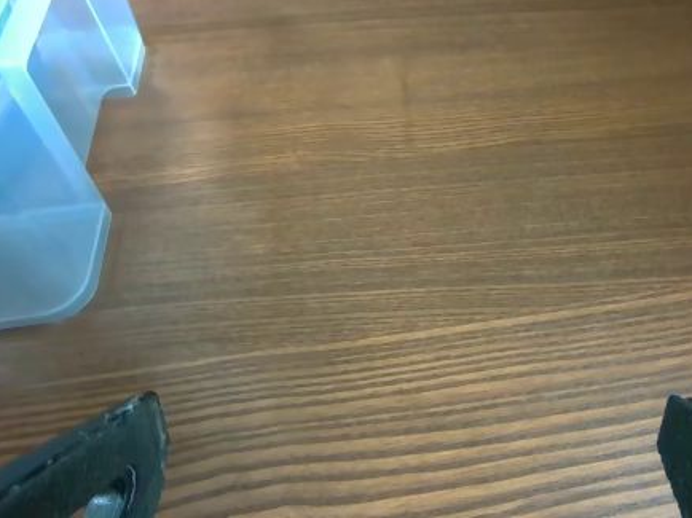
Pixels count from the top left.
Left or right: where is the container near (x=32, y=45) relative to the jaws?
Options: right | left
=> left
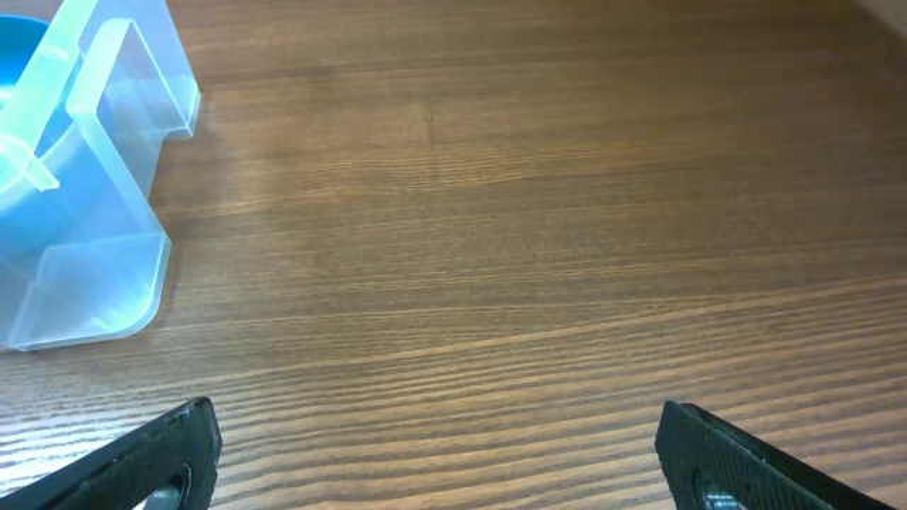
Left or right: where is the container near (x=102, y=98) relative to the jaws?
Options: right | left
=> left
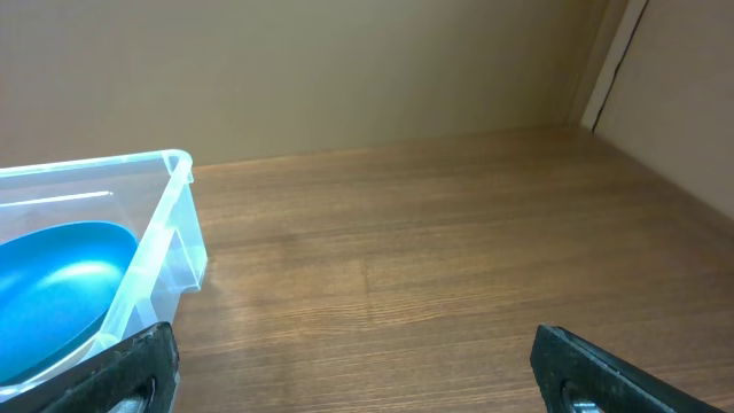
Left or right: where is the container near (x=126, y=189) relative to the jaws?
Options: left | right
=> left
